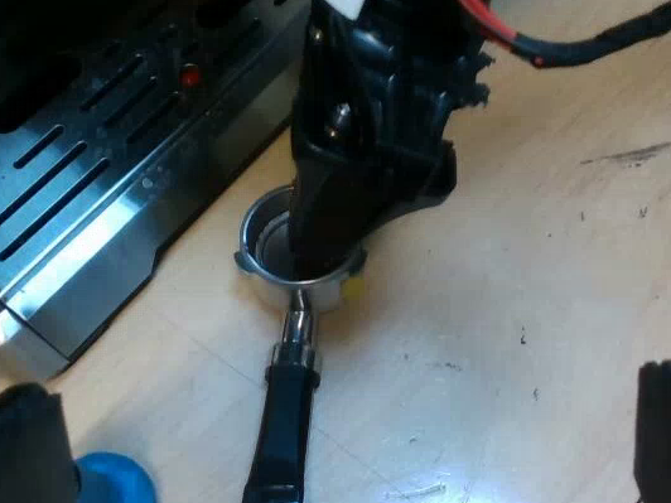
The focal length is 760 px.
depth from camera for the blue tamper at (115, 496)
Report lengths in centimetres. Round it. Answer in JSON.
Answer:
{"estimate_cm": 32}
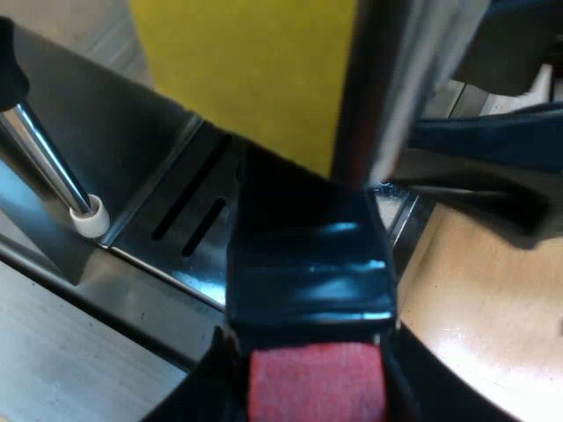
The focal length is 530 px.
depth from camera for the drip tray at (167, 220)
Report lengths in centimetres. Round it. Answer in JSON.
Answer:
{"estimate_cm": 25}
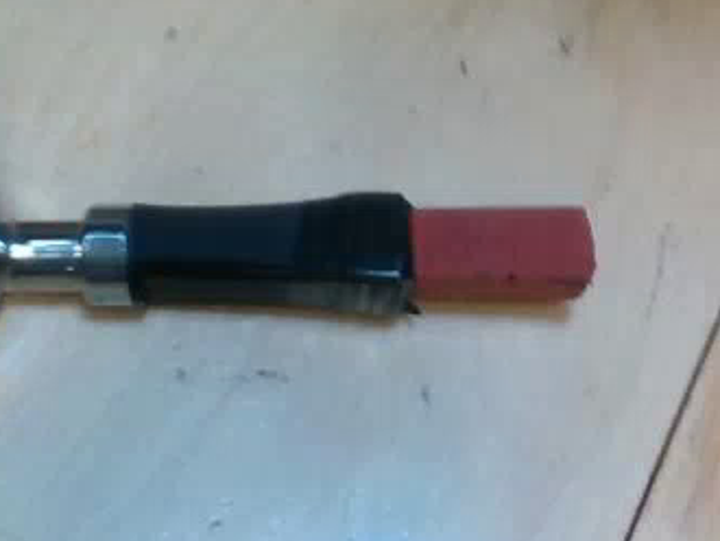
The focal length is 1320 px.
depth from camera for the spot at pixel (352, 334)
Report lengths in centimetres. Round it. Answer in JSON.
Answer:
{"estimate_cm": 34}
